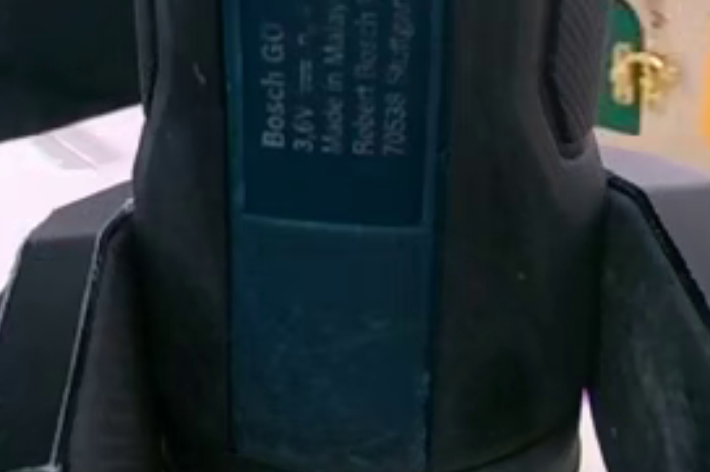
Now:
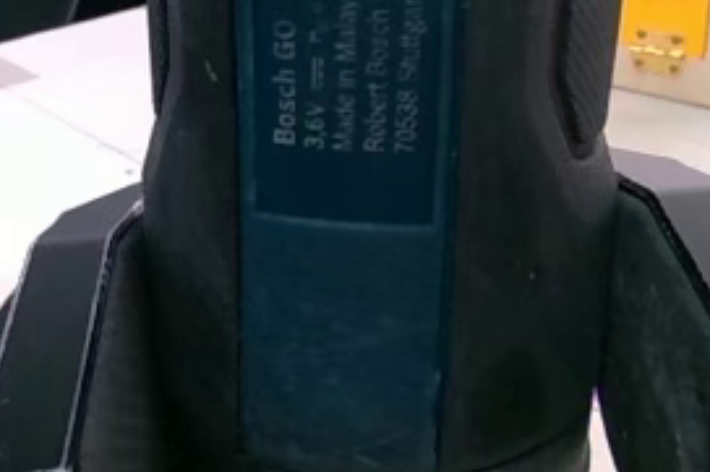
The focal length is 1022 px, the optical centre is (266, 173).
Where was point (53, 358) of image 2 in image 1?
on the gripper
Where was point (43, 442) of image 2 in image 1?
on the gripper
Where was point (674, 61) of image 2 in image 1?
out of view
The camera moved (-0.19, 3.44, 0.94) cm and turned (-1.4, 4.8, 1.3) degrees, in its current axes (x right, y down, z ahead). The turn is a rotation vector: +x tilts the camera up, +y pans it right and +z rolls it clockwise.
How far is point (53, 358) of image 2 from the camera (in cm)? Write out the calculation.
In image 1: it moves with the camera, so can't triangulate
Depth by eye ≈ 6.9 cm
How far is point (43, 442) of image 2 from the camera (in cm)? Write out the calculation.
In image 1: it moves with the camera, so can't triangulate
Depth by eye ≈ 6.3 cm
